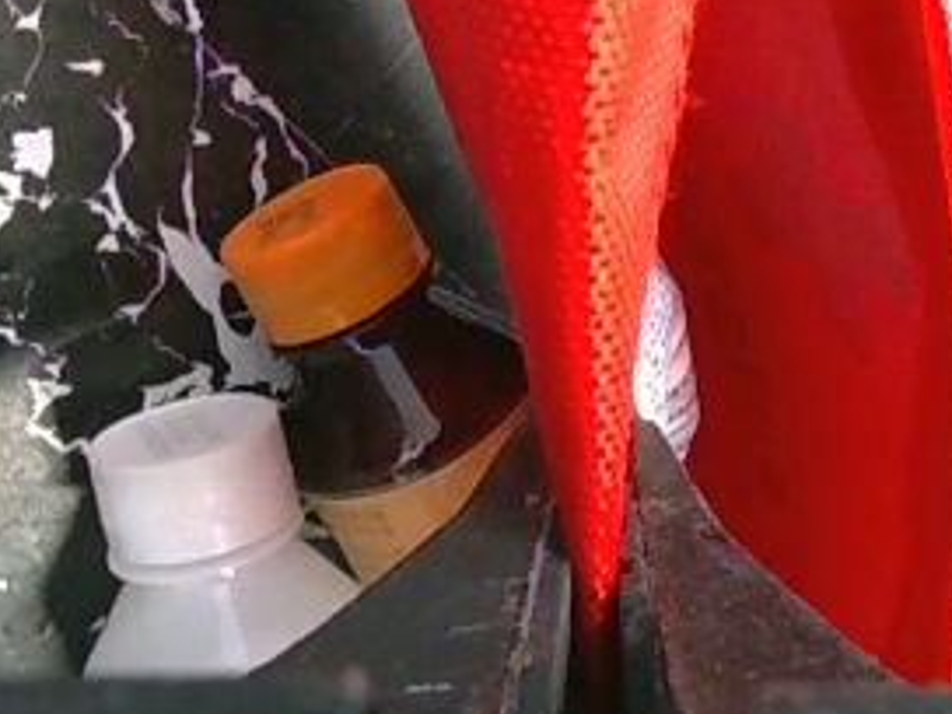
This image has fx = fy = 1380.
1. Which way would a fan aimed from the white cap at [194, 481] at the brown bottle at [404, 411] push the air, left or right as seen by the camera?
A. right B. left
A
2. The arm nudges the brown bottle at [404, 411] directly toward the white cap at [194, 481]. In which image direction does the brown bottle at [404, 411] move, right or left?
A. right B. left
B
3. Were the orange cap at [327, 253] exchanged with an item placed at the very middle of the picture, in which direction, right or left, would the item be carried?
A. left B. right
A
